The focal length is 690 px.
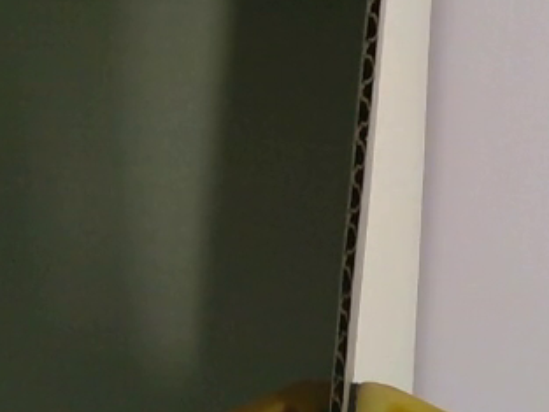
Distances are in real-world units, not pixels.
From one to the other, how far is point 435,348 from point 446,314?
0.093 feet

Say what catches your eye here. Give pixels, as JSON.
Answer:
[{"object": "upright side wall", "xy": [372, 97]}]

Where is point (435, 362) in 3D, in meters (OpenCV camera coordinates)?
(0.123, 0.119, 0.519)

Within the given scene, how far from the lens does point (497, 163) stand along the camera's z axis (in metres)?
0.471

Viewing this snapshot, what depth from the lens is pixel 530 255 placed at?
468 mm

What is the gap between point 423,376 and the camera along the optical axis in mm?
526

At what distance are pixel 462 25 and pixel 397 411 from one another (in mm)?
430

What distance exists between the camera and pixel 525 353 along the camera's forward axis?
482 millimetres

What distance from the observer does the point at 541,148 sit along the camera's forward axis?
45.3 centimetres

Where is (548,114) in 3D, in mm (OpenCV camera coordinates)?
(186, -62, 447)

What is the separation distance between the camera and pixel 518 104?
45.6 cm

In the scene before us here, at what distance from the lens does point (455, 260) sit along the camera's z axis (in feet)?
1.633

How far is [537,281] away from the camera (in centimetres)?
46.9
